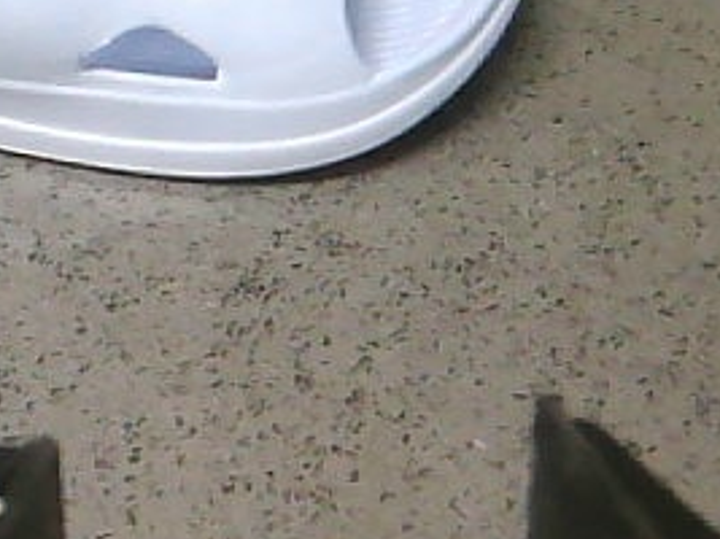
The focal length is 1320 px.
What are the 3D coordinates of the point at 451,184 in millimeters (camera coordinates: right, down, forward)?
(22, -21, 322)

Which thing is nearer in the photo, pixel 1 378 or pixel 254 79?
pixel 1 378

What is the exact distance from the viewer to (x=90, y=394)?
10.94 inches

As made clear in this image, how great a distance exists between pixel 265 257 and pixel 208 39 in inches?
2.03

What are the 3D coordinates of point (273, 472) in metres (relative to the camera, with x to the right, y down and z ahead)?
(-0.018, 0.041, 0.271)

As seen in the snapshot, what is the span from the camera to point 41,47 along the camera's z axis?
0.958ft

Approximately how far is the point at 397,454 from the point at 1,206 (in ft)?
0.360

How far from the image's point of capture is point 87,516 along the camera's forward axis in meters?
0.262

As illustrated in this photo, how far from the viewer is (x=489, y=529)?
0.268m

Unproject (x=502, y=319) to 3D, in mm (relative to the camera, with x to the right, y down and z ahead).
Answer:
(31, 11, 299)

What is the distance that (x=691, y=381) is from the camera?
11.54 inches

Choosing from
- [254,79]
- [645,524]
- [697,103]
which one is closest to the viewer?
[645,524]

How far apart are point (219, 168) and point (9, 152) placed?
0.053 m

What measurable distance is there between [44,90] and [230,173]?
0.155 feet

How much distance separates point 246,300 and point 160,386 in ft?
0.095

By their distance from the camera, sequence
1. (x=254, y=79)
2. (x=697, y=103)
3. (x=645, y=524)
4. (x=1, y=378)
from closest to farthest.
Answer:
(x=645, y=524) → (x=1, y=378) → (x=254, y=79) → (x=697, y=103)

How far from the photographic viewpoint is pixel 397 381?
287 millimetres

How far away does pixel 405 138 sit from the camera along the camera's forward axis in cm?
33.0

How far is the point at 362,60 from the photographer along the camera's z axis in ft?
1.005

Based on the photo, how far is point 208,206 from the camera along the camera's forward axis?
31.2cm

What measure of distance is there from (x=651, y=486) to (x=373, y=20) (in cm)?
22.9

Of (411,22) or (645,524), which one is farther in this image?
(411,22)

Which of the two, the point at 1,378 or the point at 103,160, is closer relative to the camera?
the point at 1,378
